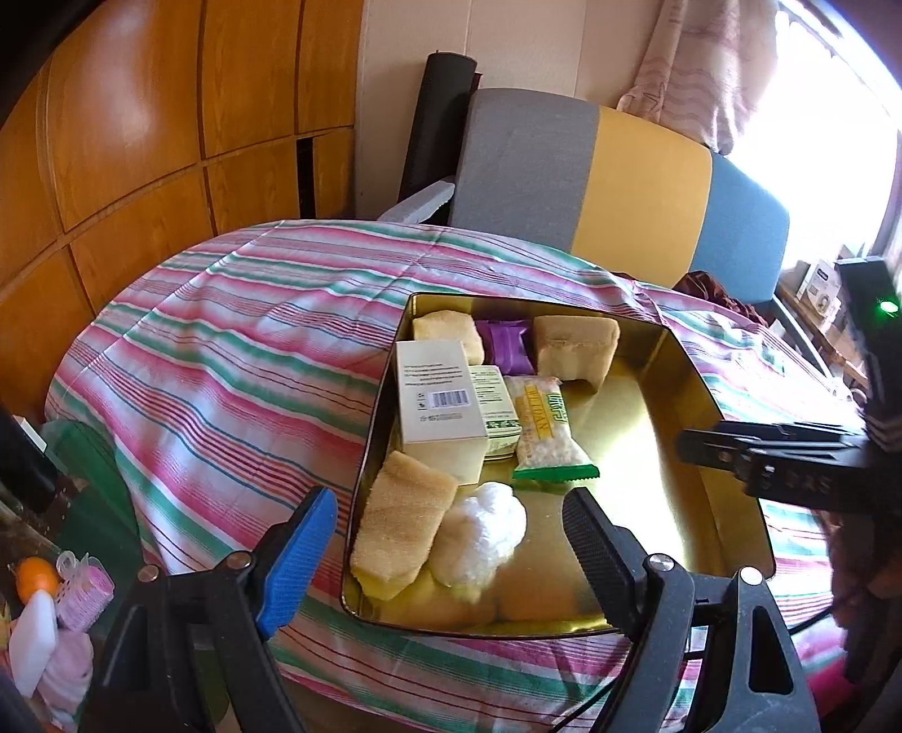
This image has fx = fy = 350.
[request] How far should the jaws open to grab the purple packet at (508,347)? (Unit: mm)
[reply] 44mm
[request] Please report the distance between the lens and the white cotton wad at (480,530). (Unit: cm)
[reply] 16.6cm
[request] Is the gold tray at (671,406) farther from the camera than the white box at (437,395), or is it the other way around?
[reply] The gold tray
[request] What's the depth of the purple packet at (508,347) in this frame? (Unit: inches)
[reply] 11.5in
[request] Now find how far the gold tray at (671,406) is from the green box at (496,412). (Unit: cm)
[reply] 20.0cm
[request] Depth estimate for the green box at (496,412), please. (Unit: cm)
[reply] 23.7cm
